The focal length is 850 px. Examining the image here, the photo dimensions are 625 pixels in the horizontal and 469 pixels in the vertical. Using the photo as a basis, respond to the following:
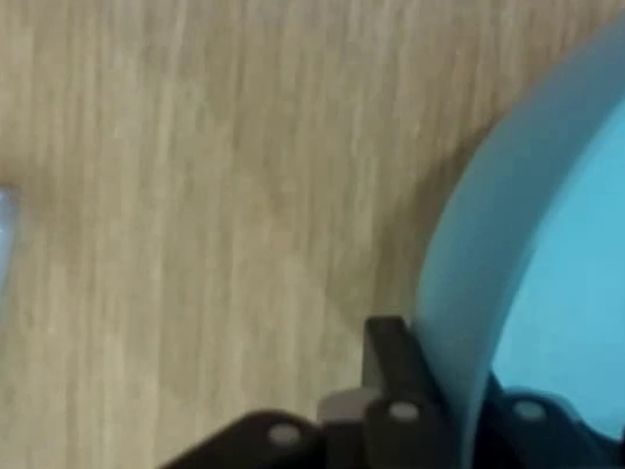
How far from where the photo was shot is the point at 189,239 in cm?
19.8

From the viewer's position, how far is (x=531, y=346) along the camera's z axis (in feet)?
0.677

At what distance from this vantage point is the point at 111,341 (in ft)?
0.649

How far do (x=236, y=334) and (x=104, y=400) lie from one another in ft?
0.117

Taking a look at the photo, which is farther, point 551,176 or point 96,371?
point 96,371

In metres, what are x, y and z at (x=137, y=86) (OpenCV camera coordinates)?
(-0.039, -0.033, 0.189)

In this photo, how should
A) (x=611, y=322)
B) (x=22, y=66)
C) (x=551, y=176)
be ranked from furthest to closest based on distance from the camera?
(x=611, y=322)
(x=22, y=66)
(x=551, y=176)

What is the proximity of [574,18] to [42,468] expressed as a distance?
0.166 metres

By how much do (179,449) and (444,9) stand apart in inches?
4.81

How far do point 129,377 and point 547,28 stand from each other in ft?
0.423

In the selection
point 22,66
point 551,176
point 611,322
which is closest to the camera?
point 551,176

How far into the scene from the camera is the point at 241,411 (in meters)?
0.208

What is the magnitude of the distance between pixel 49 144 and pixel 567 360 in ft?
0.433

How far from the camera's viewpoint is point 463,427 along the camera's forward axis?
128mm

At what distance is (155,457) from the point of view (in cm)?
20.5

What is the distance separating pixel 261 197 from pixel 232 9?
0.139ft

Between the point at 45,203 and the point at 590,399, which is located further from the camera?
the point at 590,399

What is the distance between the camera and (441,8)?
0.202 meters

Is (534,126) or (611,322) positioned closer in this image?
(534,126)

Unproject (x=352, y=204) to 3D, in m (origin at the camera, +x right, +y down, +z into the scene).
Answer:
(0.009, -0.007, 0.205)

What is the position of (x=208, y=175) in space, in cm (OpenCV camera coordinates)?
(-2.4, -1.4, 19.6)

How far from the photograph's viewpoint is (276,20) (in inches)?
7.63

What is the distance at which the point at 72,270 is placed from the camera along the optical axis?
0.193m
